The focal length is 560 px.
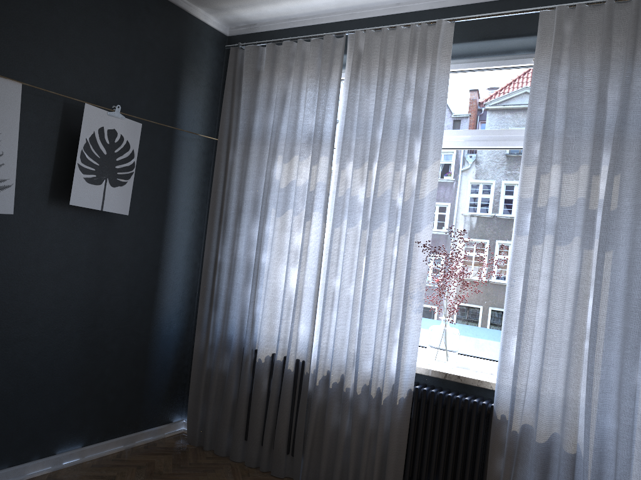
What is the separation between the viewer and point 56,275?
312 centimetres

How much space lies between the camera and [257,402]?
3547 mm

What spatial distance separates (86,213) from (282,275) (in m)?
1.23

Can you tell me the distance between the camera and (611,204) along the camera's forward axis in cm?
257

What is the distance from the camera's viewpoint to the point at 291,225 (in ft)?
11.6

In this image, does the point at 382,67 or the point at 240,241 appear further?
the point at 240,241

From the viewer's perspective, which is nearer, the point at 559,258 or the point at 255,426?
the point at 559,258

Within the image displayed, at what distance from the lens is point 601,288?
256 centimetres

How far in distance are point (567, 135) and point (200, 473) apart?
9.20ft

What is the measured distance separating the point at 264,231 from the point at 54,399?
5.22 ft

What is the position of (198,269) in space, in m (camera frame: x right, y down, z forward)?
(-0.90, 0.15, 4.10)

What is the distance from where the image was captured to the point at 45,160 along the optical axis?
9.85 ft

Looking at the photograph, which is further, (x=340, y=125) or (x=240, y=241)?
(x=240, y=241)

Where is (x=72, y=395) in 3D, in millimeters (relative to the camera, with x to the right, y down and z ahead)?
(-1466, 868, 3286)

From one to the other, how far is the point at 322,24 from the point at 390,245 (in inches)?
64.7

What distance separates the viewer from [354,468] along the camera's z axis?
3.16 m

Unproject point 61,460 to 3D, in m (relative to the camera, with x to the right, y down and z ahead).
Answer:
(-1.51, 1.24, 3.23)

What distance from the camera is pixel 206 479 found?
3.31 metres

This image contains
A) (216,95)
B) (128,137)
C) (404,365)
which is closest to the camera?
(404,365)

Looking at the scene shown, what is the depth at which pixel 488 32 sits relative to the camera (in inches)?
124

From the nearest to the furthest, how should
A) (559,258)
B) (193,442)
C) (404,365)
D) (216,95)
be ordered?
(559,258) < (404,365) < (193,442) < (216,95)

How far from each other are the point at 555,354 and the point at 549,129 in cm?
110

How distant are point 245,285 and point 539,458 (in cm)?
200
